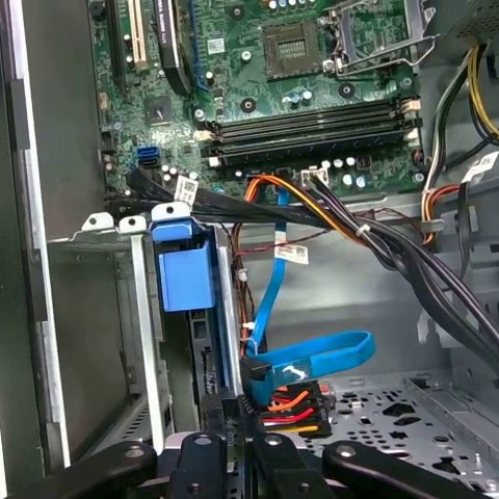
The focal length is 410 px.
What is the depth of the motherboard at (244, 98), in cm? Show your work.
True size ≈ 24.5 cm
Edge pixels: (98, 98), (416, 98)
Apparent size = 416 − 98 = 318 px
Depth = focal length × true size / apparent size = 410 × 24.5 / 318 = 31.6 cm
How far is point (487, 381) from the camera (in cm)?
26.3
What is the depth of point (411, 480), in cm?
9.5
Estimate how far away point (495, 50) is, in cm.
30.2
